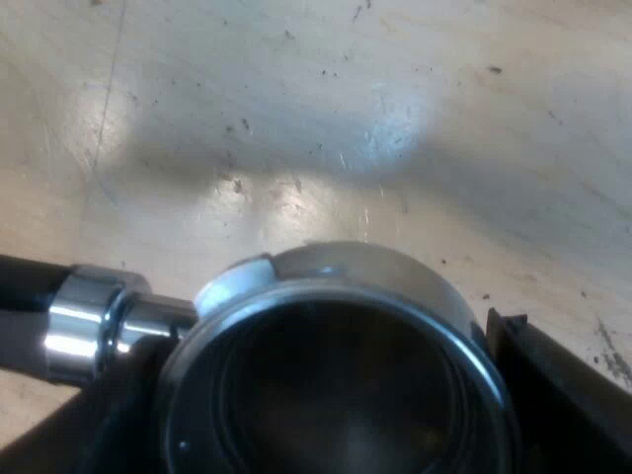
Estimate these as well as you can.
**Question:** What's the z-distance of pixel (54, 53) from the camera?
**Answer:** 0.254 meters.

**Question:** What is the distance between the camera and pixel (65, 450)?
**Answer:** 0.073 meters.

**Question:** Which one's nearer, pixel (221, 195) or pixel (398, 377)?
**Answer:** Pixel (398, 377).

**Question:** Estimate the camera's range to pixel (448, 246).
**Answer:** 0.235 meters.

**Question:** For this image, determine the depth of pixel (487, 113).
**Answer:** 0.221 meters.

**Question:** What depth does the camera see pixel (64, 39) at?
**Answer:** 0.251 meters.

